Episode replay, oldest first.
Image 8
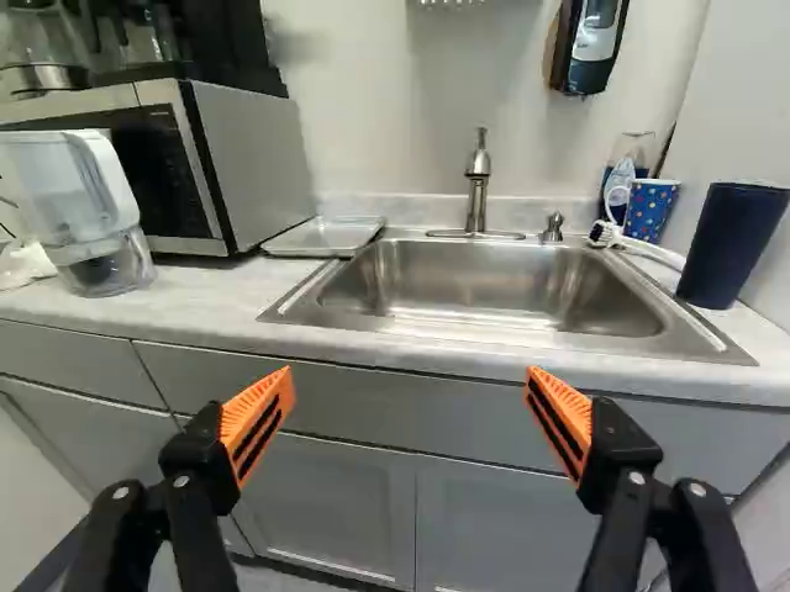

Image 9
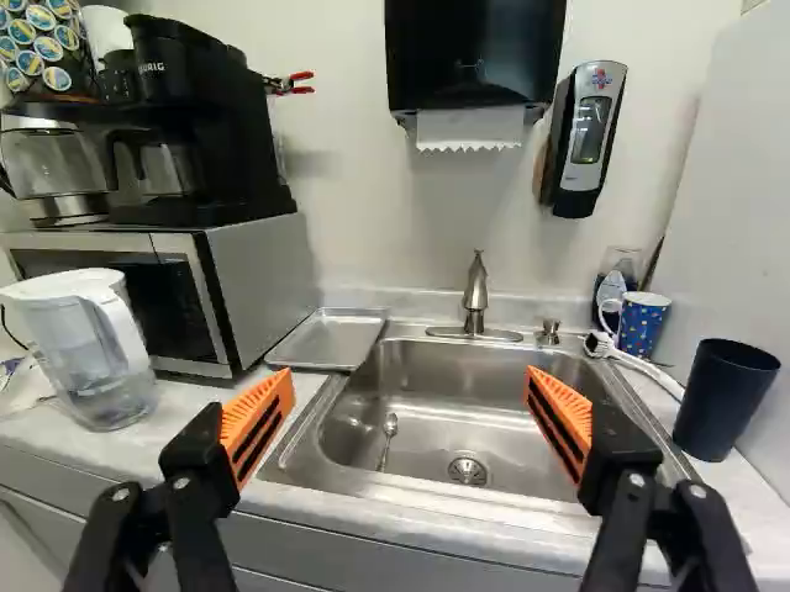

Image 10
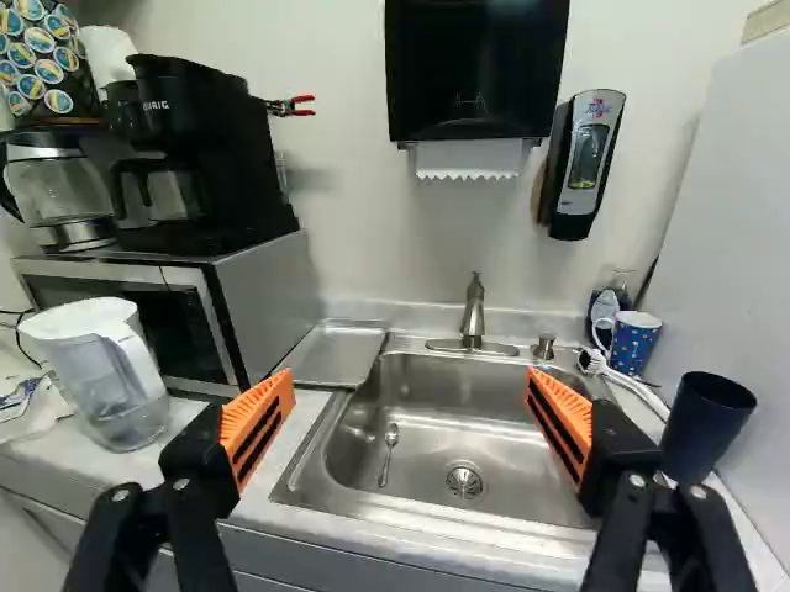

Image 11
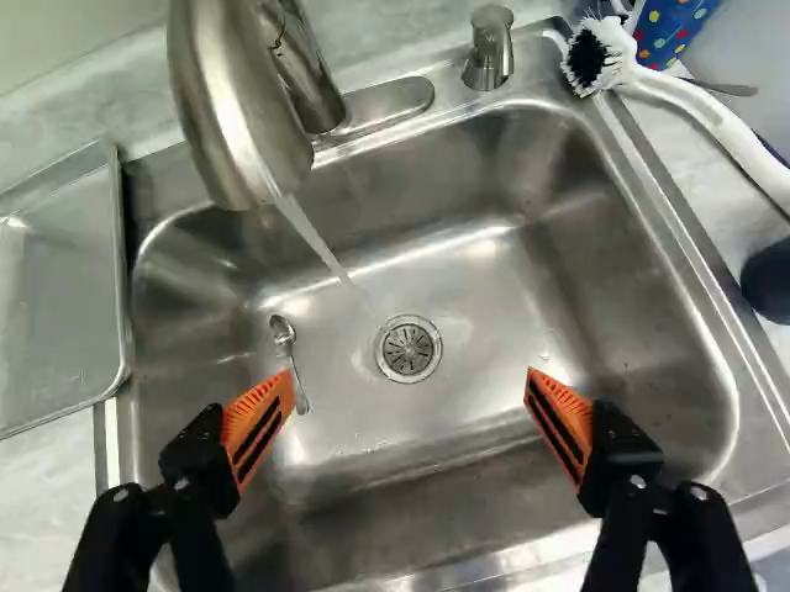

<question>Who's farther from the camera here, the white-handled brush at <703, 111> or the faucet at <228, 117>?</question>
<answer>The white-handled brush.</answer>
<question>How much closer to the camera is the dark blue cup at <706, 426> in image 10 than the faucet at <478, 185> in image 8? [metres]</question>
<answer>0.304 meters.</answer>
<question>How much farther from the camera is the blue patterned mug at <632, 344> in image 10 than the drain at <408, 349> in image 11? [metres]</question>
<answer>0.169 meters.</answer>
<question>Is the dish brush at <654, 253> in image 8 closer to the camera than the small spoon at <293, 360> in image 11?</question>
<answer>No.</answer>
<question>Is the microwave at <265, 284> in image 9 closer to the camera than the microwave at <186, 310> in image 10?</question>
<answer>No.</answer>
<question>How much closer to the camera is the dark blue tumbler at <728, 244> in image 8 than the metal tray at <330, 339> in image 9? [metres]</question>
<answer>0.387 meters.</answer>
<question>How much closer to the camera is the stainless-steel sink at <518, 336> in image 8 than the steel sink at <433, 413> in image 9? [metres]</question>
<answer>0.426 meters.</answer>
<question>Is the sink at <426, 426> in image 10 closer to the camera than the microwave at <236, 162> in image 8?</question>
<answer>No.</answer>
